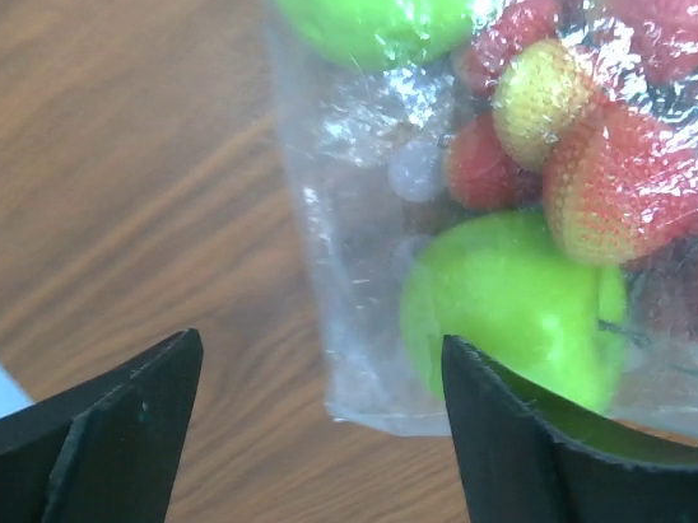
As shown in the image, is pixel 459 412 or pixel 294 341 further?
pixel 294 341

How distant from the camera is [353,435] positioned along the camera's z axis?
253mm

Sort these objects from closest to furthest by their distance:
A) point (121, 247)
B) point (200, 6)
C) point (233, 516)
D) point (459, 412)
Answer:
point (459, 412) < point (200, 6) < point (121, 247) < point (233, 516)

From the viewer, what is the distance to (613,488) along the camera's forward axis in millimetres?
57

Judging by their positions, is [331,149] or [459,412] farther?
[331,149]

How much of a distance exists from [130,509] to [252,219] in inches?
5.65

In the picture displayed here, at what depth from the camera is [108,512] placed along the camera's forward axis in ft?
0.297

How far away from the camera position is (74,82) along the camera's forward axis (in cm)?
21.6

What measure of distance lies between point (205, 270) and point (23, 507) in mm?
174

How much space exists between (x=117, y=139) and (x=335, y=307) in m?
0.125

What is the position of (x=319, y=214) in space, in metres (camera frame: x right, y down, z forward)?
(-0.013, -0.021, 0.221)

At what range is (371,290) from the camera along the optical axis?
0.228 meters

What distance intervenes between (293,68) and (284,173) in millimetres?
44

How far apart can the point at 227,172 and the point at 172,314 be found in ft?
0.255

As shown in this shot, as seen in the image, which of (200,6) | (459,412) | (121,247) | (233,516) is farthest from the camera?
(233,516)

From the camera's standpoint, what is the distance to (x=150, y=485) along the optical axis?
0.111 m

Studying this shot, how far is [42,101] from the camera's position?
0.722ft

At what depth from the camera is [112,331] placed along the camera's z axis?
0.251 meters

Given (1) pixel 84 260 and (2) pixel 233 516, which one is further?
(2) pixel 233 516

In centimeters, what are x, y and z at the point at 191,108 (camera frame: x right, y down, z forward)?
(-6.8, -6.6, 21.4)

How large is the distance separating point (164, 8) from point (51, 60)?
2.27 inches

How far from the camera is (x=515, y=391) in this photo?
0.323 feet

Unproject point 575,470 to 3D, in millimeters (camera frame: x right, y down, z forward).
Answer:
(30, 28, 66)
